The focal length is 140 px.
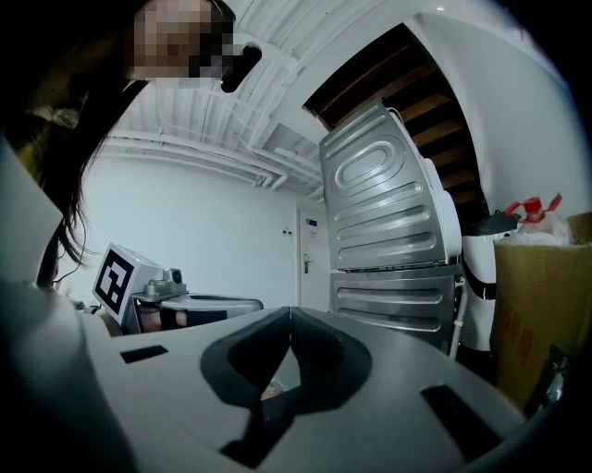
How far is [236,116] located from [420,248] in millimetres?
2011

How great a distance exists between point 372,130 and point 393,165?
0.234m

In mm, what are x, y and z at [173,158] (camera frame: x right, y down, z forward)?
(-1564, -1030, 1325)

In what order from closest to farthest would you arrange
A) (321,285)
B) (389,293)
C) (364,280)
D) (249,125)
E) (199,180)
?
(389,293), (364,280), (249,125), (199,180), (321,285)

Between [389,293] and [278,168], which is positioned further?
[278,168]

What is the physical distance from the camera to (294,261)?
220.8 cm

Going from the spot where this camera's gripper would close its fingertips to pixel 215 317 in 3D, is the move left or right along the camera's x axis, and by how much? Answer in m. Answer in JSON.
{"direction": "left", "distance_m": 0.065}

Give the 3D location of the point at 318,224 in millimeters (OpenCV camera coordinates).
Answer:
(461, -248, 2641)

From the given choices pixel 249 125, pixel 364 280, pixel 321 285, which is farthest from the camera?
pixel 321 285

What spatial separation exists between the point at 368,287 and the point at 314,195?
7.867 ft

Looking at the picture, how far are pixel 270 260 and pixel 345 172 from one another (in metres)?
1.628

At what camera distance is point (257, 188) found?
6.929 feet

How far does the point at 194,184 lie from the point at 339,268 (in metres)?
2.025

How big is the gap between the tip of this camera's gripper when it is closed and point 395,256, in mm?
472

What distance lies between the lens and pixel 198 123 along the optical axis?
4.003ft

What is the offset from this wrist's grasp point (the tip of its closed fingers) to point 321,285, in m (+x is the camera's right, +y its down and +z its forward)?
(0.482, 0.781, 2.272)

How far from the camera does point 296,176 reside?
2.354 meters

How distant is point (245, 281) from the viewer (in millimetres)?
1740

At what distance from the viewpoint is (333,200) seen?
677 mm

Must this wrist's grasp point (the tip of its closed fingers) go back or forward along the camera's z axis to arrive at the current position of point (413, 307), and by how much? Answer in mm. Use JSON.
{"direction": "forward", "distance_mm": 235}

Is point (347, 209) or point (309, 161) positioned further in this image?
point (309, 161)

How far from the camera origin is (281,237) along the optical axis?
2168 mm

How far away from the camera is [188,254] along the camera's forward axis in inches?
55.97

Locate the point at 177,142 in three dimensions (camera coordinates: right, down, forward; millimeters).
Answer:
(-1338, -1088, 1127)

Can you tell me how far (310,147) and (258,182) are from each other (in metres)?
0.928

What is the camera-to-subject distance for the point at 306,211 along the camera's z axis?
2.552 metres
